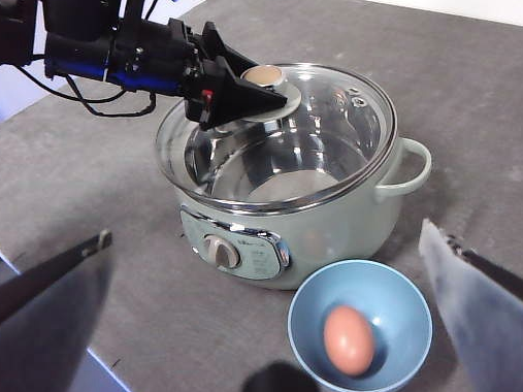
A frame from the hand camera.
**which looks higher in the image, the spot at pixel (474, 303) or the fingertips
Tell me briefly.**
In the image, the fingertips appear higher than the spot at pixel (474, 303).

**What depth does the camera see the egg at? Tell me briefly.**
About 39.8 cm from the camera.

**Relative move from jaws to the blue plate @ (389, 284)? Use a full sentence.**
The fingertips need to go 10.7 cm to the right, 19.2 cm down and 23.8 cm forward.

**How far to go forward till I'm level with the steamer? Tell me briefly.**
25.3 cm from the fingertips.

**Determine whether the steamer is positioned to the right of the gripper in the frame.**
Yes.

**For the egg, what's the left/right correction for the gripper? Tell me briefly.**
Maybe 6.6 cm to the right.

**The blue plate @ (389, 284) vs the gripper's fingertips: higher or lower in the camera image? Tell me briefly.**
In the camera image, the blue plate @ (389, 284) appears lower than the gripper's fingertips.

